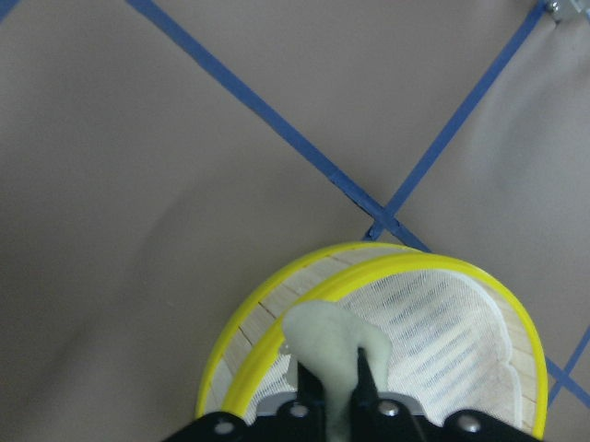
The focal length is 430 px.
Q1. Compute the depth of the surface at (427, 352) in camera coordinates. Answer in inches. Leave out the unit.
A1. 11.1

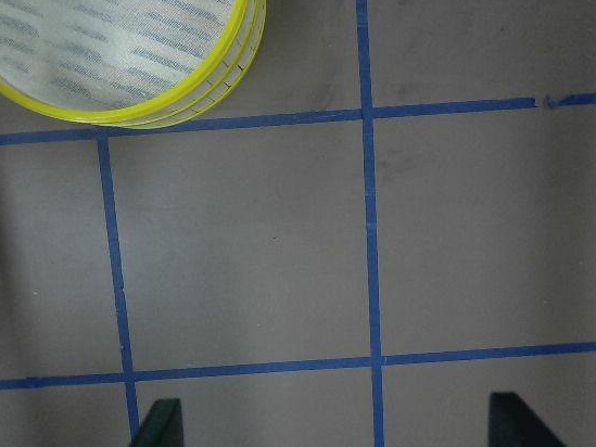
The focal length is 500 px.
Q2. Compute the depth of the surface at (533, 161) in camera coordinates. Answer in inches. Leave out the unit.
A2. 18.2

